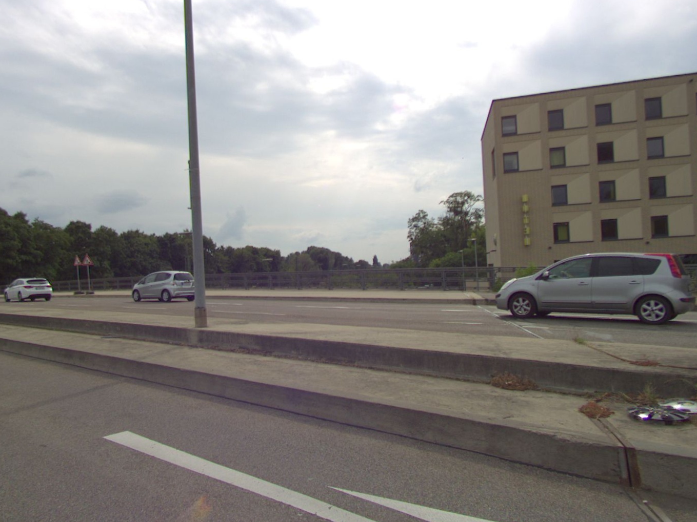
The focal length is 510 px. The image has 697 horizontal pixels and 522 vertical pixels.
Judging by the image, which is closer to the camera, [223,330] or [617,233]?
[223,330]

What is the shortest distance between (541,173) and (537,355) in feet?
124

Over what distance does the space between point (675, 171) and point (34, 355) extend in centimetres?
4231

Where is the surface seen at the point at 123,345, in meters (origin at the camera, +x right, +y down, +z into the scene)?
(-4.15, 1.51, 8.98)

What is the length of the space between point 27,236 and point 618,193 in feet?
232

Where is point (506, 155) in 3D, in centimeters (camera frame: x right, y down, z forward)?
(1194, -786, 4124)

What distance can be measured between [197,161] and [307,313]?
25.1 ft

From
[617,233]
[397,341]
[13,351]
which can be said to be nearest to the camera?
[397,341]

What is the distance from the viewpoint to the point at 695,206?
38897mm

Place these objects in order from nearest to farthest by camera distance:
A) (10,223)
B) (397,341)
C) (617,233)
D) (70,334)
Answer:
(397,341) < (70,334) < (617,233) < (10,223)

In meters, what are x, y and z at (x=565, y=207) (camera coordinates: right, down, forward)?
(15.86, -3.80, 40.29)

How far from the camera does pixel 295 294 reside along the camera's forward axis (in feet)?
86.2

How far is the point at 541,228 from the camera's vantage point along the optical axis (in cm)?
4053

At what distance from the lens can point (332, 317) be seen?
14096mm

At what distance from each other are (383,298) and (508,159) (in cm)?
2838

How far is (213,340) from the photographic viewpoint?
8.32 metres

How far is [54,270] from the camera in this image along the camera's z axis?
7312 cm

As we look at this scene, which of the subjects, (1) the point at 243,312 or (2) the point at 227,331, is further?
(1) the point at 243,312

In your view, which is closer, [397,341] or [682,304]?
[397,341]

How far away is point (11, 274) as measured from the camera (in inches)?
2589

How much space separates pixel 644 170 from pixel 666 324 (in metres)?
32.7

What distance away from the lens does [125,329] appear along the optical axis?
988 cm

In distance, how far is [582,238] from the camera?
131 feet
